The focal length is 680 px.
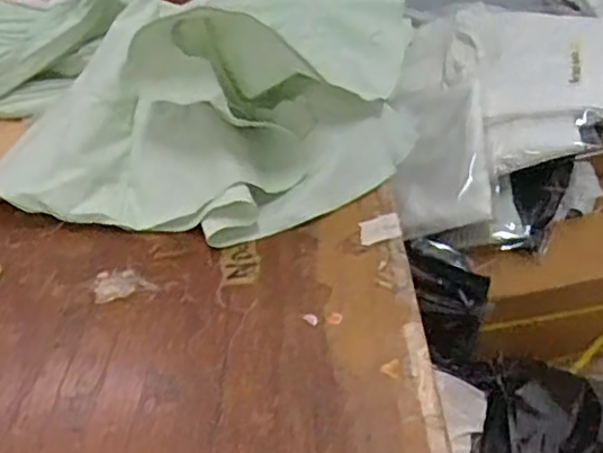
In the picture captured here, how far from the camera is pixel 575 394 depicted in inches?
44.88

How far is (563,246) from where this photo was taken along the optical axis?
1146 millimetres

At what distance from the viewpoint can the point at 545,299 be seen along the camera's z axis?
111.8cm

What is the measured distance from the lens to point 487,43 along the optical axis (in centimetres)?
115.3

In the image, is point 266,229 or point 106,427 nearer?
point 106,427

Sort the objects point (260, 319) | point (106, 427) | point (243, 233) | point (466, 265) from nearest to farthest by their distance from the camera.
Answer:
point (106, 427)
point (260, 319)
point (243, 233)
point (466, 265)

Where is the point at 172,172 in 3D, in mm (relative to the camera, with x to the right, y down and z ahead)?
(-94, -39, 493)

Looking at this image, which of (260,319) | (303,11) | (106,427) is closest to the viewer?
(106,427)

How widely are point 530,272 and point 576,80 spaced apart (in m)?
0.320

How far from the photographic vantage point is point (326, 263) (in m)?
0.441

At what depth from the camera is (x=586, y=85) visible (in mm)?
1086

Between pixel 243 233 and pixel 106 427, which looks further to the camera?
pixel 243 233

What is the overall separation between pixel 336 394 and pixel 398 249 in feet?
0.400

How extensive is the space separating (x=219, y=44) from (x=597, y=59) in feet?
2.685

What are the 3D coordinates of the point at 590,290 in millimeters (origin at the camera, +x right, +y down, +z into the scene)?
(486, 107, 1142)

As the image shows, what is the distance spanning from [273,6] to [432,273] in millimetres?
553

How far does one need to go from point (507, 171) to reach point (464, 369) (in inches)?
13.05

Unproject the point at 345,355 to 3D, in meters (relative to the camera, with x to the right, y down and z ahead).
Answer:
(0.025, 0.073, 0.383)

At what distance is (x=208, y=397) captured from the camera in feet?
1.193

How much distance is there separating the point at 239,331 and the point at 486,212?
75.9cm

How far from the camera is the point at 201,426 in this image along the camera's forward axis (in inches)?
13.77

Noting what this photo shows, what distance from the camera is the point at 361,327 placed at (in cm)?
39.9

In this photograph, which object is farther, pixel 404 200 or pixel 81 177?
pixel 404 200
